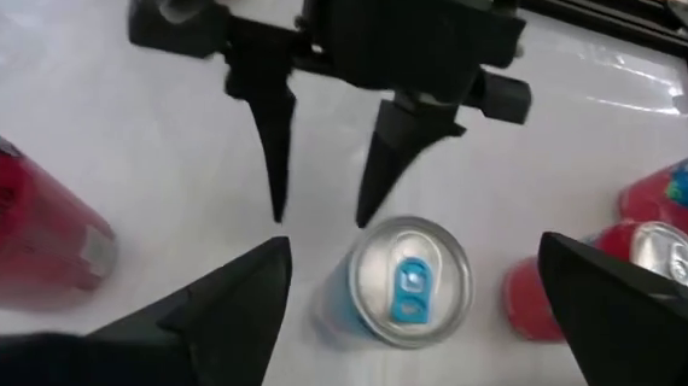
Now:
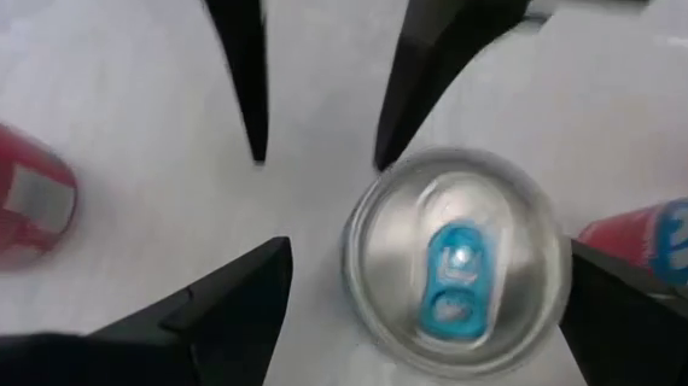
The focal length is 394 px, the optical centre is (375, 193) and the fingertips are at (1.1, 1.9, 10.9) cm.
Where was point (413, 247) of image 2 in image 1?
[387, 272]
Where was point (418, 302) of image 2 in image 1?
[390, 304]
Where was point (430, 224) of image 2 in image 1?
[395, 260]
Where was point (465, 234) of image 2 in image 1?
[414, 266]
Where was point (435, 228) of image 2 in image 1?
[398, 262]
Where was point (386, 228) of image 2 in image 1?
[371, 260]
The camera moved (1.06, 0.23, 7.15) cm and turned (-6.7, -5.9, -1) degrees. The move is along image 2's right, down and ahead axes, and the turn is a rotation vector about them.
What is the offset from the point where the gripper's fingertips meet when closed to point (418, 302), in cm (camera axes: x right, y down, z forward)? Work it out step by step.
In image 1: (390, 304)
Lens distortion: small
With the camera's turn undone = (390, 304) rotated by (6.7, 5.9, 1) degrees = (429, 257)
Parallax in y = 257 - 302 = -45 px
Pixels from centre = 257 - 193 = 64 px
Depth = (focal length * move down - pixels from centre * move ahead) / parallax = (394 * 0.23 - 64 * 7.15) / (-45) = (90.62 - 457.6) / (-45) = -366.98 / (-45) = 8.2 cm
Right of the camera = (x - centre x) * depth / focal length = (418 - 375) * 8.2 / 394 = 0.9 cm
Down from the camera = (y - centre y) * depth / focal length = (302 - 193) * 8.2 / 394 = 2.3 cm
From the fingertips = (right, down, depth) - fingertips = (0.9, 2.3, 8.2) - (1.1, 1.9, 10.9) = (-0.2, 0.4, -2.7) cm
Between the fingers? maybe
